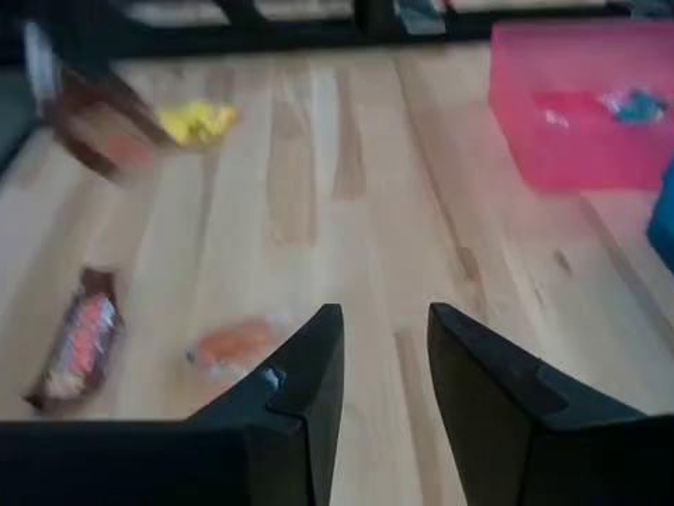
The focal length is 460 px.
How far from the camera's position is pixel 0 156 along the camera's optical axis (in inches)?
17.21

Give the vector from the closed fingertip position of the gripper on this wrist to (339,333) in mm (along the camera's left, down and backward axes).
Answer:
(14, -2, 19)

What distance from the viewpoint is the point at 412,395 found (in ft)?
0.843

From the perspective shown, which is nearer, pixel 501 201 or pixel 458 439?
pixel 458 439

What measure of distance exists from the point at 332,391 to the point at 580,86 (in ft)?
1.714

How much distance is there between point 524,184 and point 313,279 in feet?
0.652

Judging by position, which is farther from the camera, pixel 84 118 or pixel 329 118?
pixel 329 118

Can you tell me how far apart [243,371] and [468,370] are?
0.688 feet

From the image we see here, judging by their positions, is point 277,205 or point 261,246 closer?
point 261,246

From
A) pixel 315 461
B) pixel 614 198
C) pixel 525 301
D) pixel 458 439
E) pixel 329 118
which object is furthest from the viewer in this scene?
pixel 329 118

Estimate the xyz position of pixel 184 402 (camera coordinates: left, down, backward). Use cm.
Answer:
(8.5, 8.4, -26.0)

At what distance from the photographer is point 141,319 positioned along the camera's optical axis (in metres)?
0.301

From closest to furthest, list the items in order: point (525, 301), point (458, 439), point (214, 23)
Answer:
point (458, 439), point (525, 301), point (214, 23)

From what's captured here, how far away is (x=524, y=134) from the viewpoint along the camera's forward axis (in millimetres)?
371

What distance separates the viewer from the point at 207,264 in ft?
1.088

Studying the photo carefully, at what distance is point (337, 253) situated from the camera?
33.4cm

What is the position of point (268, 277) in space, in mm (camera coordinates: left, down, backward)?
(47, 17, -321)

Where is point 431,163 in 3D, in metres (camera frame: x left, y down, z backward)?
(-0.084, -0.079, -0.405)

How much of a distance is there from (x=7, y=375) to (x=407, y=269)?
256 millimetres

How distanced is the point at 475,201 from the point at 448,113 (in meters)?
0.139

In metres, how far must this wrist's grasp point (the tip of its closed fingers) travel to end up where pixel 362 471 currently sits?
0.153

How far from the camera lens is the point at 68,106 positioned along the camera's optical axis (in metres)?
0.176

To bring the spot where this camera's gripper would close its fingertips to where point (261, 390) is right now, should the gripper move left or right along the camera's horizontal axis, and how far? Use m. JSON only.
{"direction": "left", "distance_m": 0.025}

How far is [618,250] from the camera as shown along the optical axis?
32.4 centimetres

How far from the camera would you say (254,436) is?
3.5 centimetres

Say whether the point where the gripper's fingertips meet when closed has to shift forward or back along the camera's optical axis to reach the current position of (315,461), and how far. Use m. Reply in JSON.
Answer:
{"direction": "back", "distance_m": 0.046}

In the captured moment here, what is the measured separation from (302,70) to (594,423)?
0.544 metres
